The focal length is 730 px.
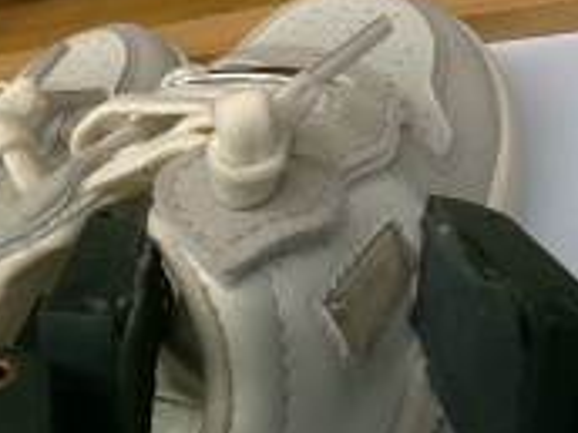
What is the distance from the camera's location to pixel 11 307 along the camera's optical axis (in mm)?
97

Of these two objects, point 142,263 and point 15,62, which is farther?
point 15,62

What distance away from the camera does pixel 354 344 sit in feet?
0.298

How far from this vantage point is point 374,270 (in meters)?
0.096

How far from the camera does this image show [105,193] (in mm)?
102

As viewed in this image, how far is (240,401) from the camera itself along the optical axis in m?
0.082

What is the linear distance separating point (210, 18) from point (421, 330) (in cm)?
16.5

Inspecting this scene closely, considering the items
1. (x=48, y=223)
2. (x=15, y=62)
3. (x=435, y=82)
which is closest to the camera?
(x=48, y=223)

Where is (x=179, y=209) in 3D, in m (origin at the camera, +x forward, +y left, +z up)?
(0.089, 0.014, 0.001)

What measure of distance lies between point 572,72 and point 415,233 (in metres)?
0.090

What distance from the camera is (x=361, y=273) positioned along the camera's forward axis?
0.310ft

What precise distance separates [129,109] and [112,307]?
48 millimetres

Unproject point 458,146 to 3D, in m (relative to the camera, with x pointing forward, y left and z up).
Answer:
(0.130, -0.029, 0.012)

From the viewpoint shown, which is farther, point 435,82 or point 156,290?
point 435,82

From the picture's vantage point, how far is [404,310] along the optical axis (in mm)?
101

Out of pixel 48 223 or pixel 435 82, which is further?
pixel 435 82

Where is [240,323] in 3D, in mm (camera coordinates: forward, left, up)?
(83, 6, -12)

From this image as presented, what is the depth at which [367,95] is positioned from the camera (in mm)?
120

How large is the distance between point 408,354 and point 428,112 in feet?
0.162

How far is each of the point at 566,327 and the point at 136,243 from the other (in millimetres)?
46

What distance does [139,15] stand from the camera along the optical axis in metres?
0.263

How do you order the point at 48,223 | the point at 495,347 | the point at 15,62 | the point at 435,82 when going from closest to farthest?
the point at 495,347
the point at 48,223
the point at 435,82
the point at 15,62

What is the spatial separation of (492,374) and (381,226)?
2.9cm
